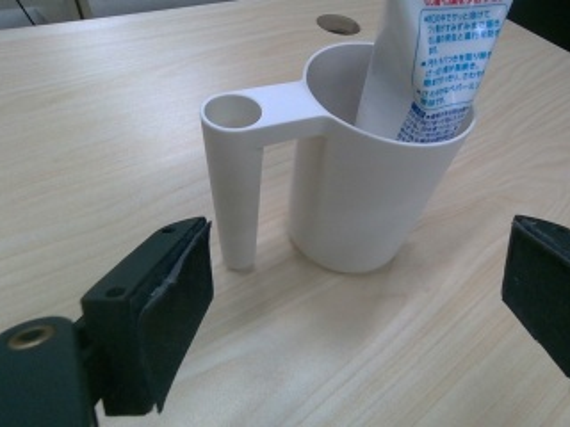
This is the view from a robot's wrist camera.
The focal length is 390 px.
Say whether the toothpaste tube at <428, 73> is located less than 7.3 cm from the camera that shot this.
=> no
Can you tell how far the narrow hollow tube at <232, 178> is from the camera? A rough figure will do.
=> about 15 cm
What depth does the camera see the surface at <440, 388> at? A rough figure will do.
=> about 18 cm
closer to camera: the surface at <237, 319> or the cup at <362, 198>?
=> the cup at <362, 198>
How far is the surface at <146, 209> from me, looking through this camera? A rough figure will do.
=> about 23 cm
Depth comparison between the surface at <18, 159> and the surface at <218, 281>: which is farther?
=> the surface at <18, 159>
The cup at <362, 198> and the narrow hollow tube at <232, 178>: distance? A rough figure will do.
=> about 5 cm
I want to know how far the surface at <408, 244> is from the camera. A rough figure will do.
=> about 23 cm
